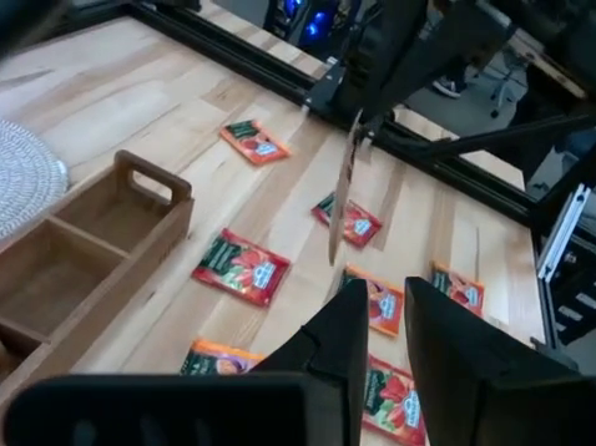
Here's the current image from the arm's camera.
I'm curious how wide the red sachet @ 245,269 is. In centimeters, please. 7.4
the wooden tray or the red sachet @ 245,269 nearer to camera wooden tray
